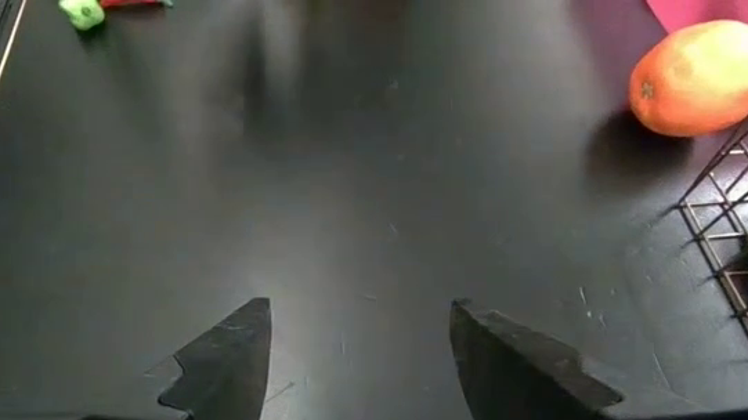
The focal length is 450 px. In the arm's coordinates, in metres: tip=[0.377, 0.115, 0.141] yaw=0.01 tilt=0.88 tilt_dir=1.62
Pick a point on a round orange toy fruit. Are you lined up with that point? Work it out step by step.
Round orange toy fruit: at (701, 78)
Where the gripper would land if it went straight down: (362, 418)
Gap right in the image ≈ 0.209 m
Gap up in the image ≈ 0.185 m
Image right, in the arm's axes = (cos(yaw), sin(yaw)) = (cos(0.01), sin(0.01)) = (1.000, 0.010)
Image up, in the arm's axes = (-sin(yaw), cos(yaw)) = (-0.010, 1.000)
Move = gap right × image right + gap up × image up = 0.209 × (1.000, 0.010) + 0.185 × (-0.010, 1.000) = (0.207, 0.187) m
Target = tip + move = (0.377, 0.115) + (0.207, 0.187) = (0.584, 0.302) m
Length of the move = √(0.207² + 0.187²) = 0.279 m
Lined up (within 0.02 m)? 0.279 ≥ 0.02, so no
